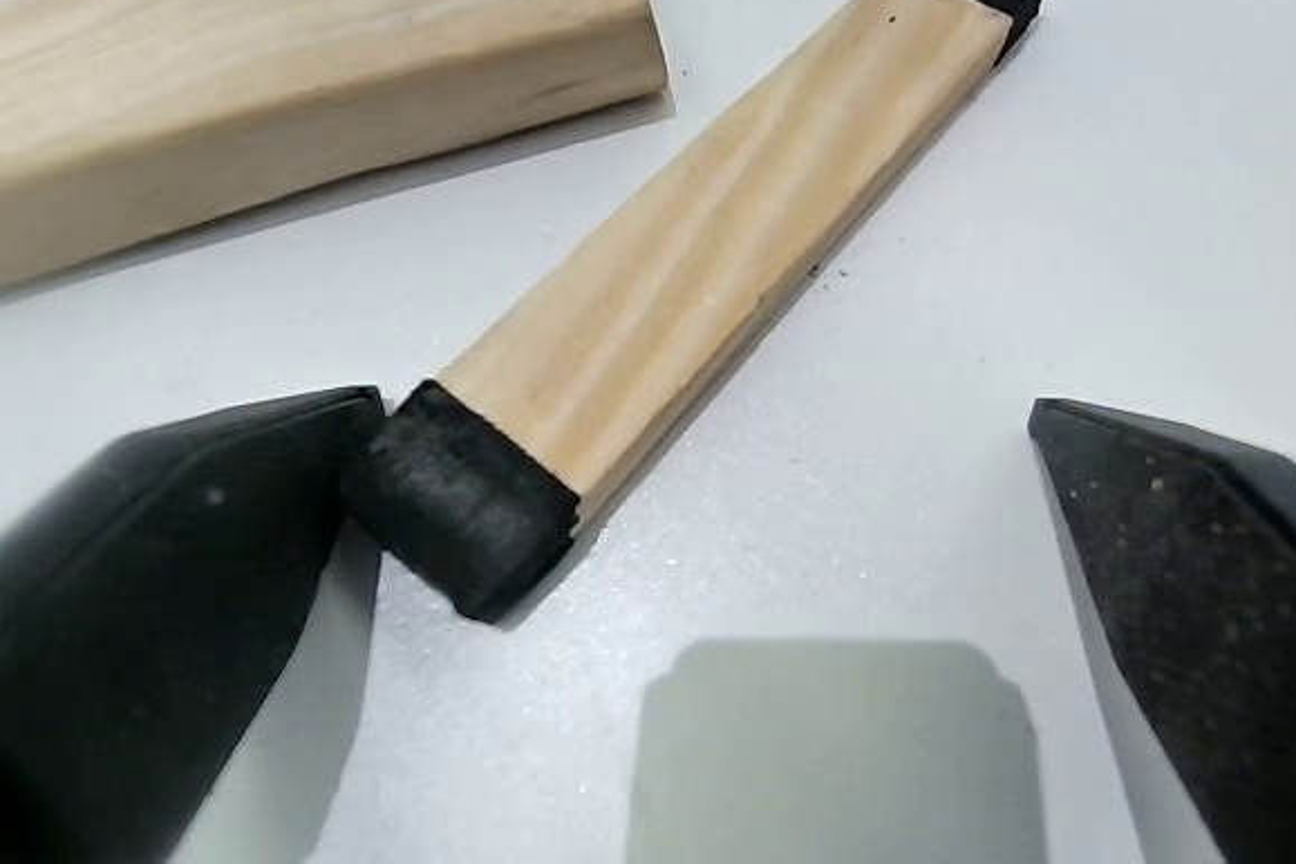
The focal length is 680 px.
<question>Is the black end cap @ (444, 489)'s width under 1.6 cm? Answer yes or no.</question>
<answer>no</answer>
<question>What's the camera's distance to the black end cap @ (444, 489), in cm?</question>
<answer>roughly 8.5 cm</answer>
